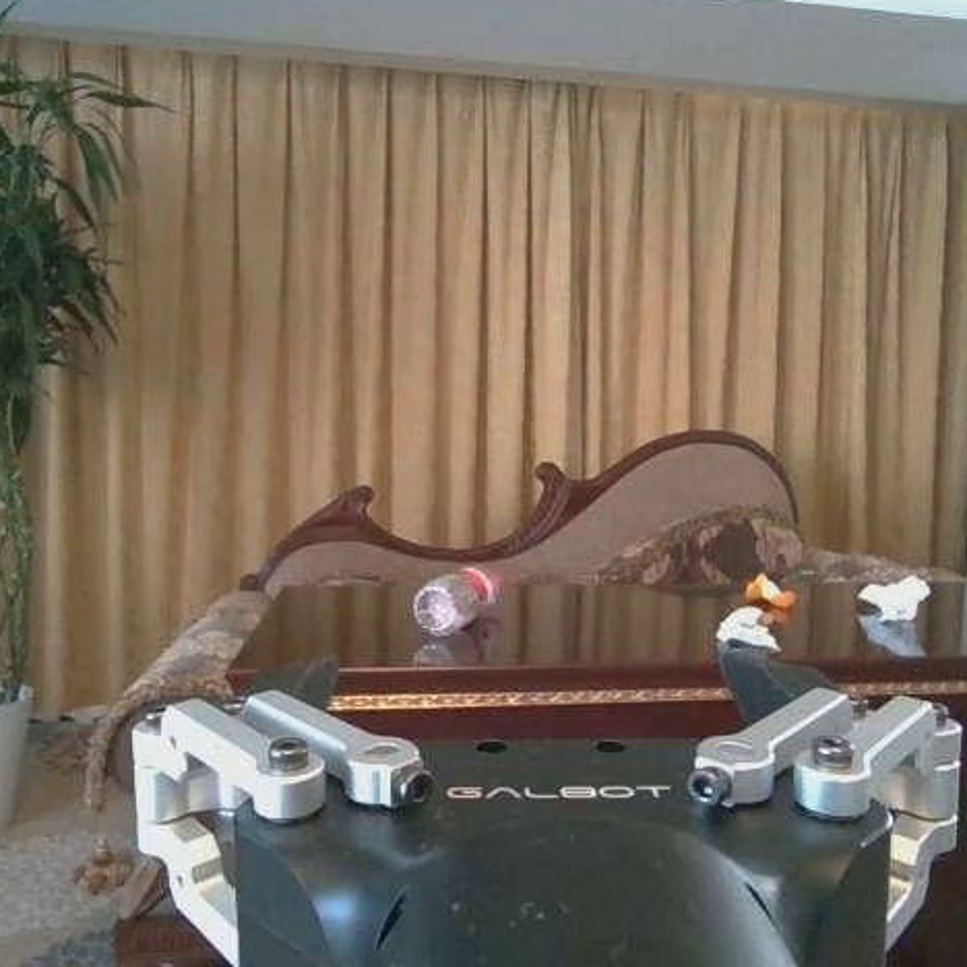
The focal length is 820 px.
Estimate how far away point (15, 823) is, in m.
2.17
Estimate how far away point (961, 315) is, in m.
3.25
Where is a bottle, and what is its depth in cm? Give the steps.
Position in the image: (449, 604)
Opposite edges: (444, 576), (468, 624)
Span in pixels = √((468 − 444)² + (624 − 576)²) = 54 px
True span ≈ 6.4 cm
Depth = focal length × true span / span in pixels = 820 × 6.4 / 54 = 97.2 cm
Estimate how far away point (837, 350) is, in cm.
320.4
